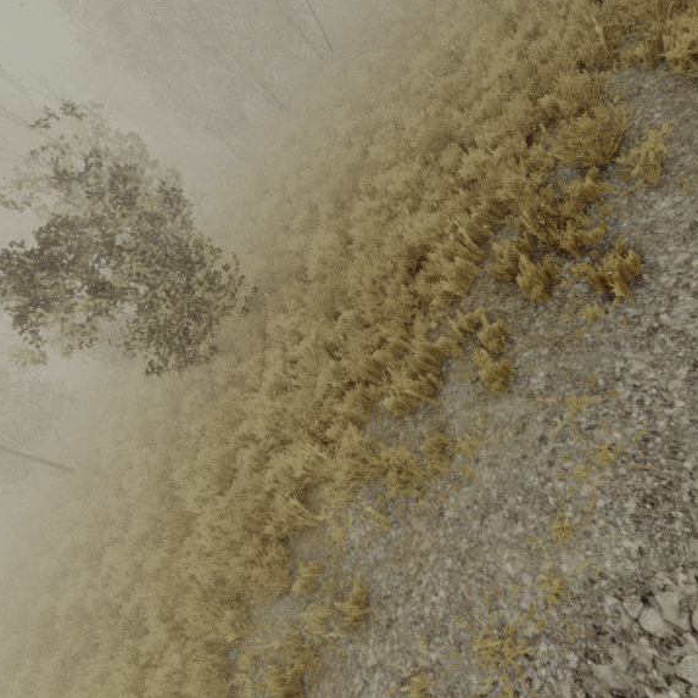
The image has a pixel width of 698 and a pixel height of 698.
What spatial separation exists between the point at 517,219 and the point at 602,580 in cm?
303

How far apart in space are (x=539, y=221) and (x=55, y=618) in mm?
11132

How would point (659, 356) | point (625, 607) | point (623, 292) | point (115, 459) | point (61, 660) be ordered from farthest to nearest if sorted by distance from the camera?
point (115, 459) → point (61, 660) → point (623, 292) → point (659, 356) → point (625, 607)

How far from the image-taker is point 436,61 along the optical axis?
8.08 m

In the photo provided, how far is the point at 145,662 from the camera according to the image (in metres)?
5.59

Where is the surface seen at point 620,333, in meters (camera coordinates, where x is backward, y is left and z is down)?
(-3.07, -2.20, -0.13)

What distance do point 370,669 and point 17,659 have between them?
8.57 metres

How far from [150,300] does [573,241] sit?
6.66m

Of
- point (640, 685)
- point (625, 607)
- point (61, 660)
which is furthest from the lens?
point (61, 660)

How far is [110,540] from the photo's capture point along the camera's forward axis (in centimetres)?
840

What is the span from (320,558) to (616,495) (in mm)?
2913

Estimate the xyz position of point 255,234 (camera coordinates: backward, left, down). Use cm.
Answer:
(-1127, 266, -327)

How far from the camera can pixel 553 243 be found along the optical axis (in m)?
3.89

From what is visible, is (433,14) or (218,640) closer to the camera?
(218,640)

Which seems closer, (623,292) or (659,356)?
(659,356)

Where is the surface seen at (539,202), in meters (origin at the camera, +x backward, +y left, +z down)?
(-3.73, -1.85, -1.42)

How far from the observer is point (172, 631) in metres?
5.32

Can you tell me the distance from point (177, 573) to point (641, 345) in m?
6.22

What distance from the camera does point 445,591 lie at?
306cm

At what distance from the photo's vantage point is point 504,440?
333cm

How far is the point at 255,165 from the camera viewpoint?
1886 cm

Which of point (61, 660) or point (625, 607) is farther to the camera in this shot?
point (61, 660)

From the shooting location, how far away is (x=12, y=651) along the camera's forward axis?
28.7ft
